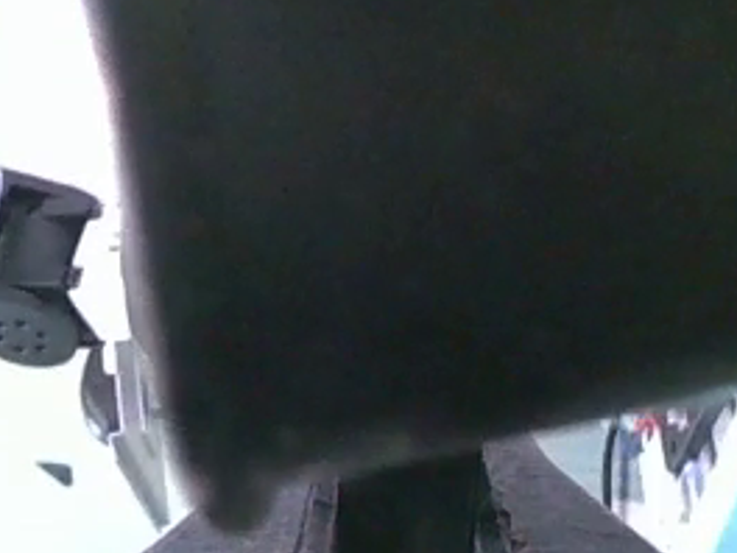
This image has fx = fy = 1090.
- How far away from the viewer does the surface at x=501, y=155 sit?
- 5.1 centimetres
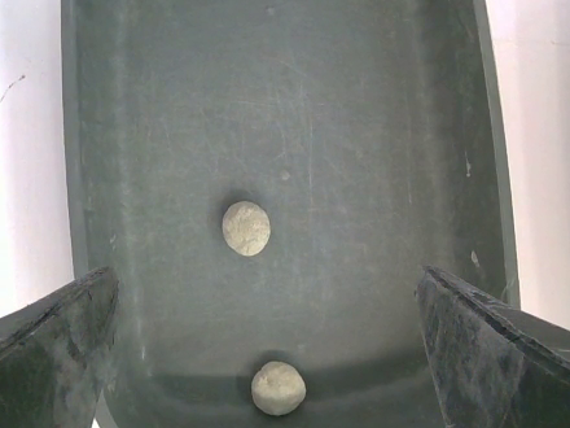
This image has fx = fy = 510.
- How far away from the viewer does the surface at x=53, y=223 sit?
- 33.1 centimetres
